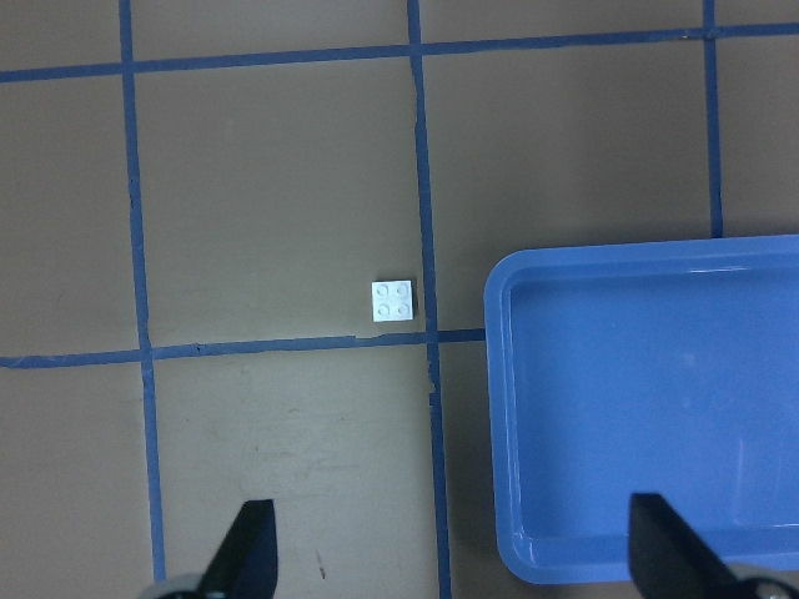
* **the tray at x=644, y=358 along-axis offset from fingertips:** 0.322 m
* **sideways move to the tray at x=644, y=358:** right: 0.186 m
